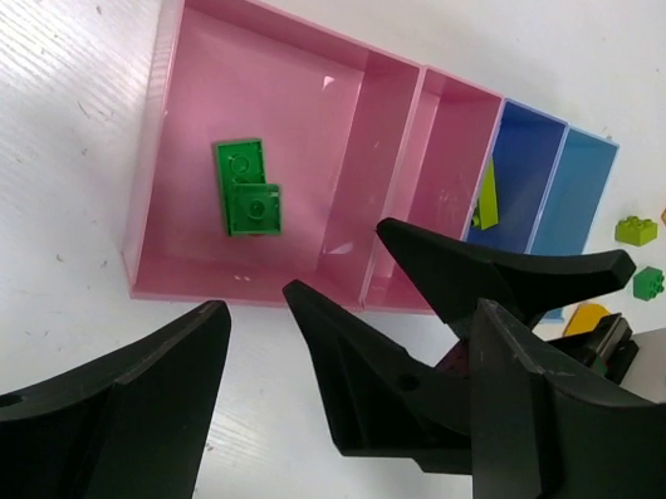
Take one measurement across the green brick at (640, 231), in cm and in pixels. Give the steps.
True size: about 4.5 cm
Edges: (616, 227), (656, 235)
Size in pixels = sqrt((656 - 616)^2 + (235 - 227)^2) = 41 px
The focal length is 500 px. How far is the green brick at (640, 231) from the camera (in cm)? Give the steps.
Distance = focal length * true size / size in pixels = 500 * 4.5 / 41 = 54.9 cm
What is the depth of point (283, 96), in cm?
34.1
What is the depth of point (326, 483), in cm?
47.2
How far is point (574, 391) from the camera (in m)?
0.08
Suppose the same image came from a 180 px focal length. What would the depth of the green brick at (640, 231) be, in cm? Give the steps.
Distance = focal length * true size / size in pixels = 180 * 4.5 / 41 = 19.8 cm
